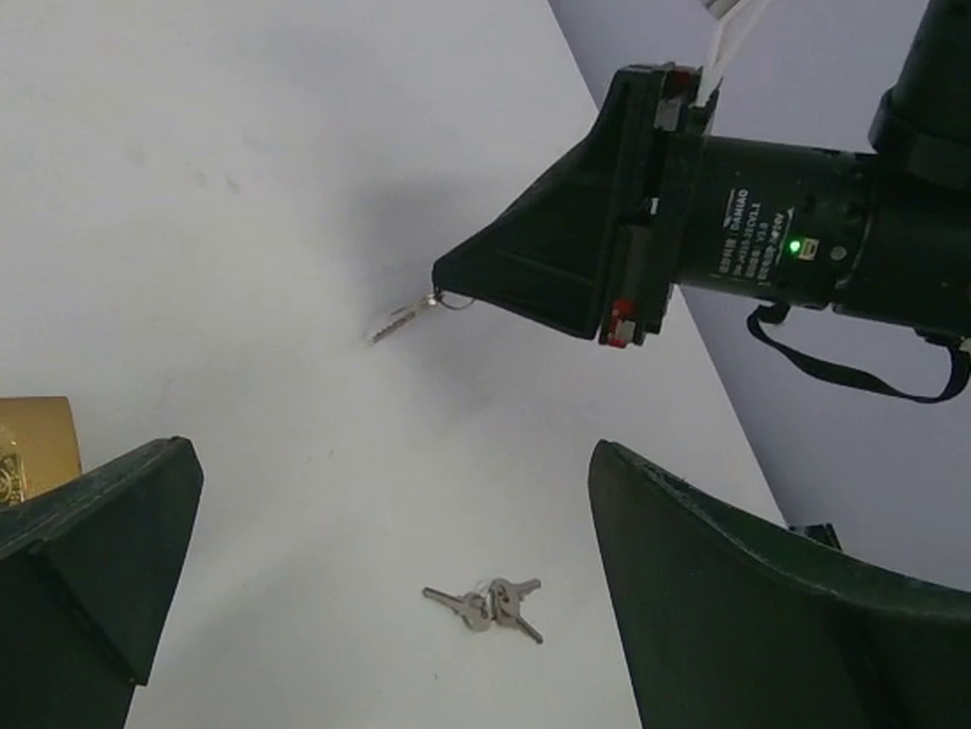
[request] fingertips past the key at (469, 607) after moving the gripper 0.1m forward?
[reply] yes
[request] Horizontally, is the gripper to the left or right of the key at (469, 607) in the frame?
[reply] left
